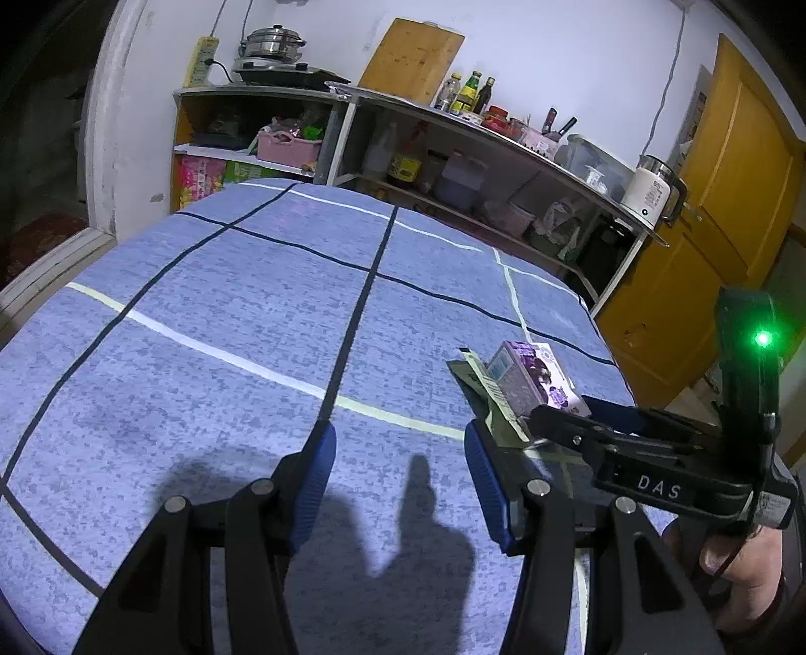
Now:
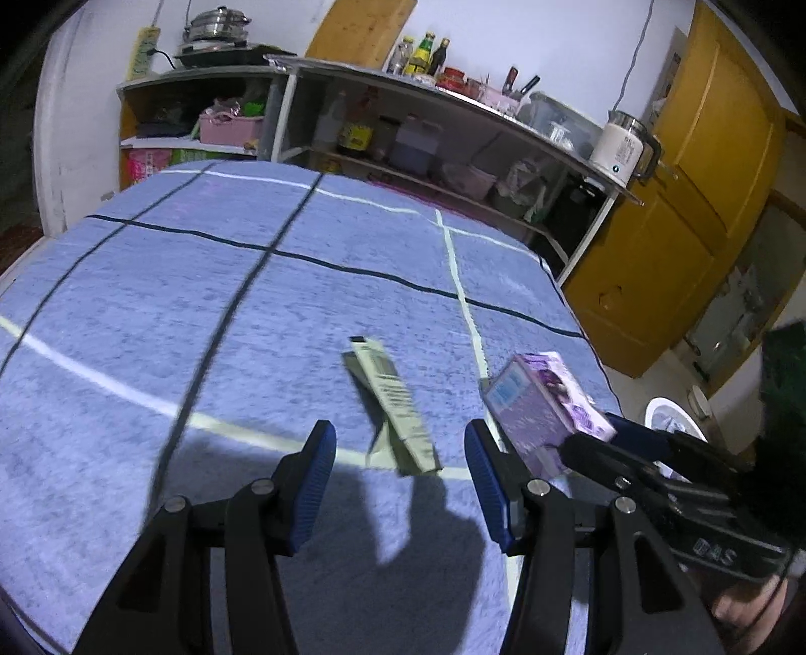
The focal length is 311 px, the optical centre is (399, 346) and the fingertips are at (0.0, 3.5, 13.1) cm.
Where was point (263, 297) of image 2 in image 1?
[379, 311]
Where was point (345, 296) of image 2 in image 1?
[441, 317]
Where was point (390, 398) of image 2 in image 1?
[493, 393]
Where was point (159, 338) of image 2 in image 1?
[293, 333]
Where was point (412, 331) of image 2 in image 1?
[494, 350]
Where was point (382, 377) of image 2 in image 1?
[485, 378]
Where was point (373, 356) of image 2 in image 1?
[477, 363]
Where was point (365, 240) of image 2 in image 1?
[445, 272]
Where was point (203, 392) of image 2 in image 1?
[345, 380]
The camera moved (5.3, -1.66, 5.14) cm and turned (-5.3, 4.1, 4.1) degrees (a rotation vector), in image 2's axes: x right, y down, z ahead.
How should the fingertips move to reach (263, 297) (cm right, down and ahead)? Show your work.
Same point in image 1: (379, 311)
Lens distortion: too large to triangulate
Depth by eye ≈ 18.9 cm
Right of the camera ≈ -8.9 cm
Down from the camera ≈ -3.2 cm
Offset = (right, down, depth) − fingertips = (-8.9, -3.2, 18.9) − (0.0, 3.5, 13.1) = (-8.9, -6.7, 5.8) cm
Between the fingers? no
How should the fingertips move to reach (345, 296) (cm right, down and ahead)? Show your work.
Same point in image 1: (441, 317)
Lens distortion: small
Without the rotation = (441, 317) rotated by (5.3, -4.1, -4.1) degrees = (416, 286)
Parallax in x = 416 − 345 = 71 px
Pixels from centre = 416 − 399 = 17 px
Depth = (focal length × move right − pixels from centre × move ahead) ÷ parallax = (311 × 5.3 − 17 × 5.14) ÷ 71 = (1648.3 − 87.38) ÷ 71 = 1560.92 ÷ 71 = 22.0 cm
Right of the camera ≈ -3.9 cm
Down from the camera ≈ -3.7 cm
Offset = (right, down, depth) − fingertips = (-3.9, -3.7, 22.0) − (0.0, 3.5, 13.1) = (-3.9, -7.2, 8.9) cm
Between the fingers? no
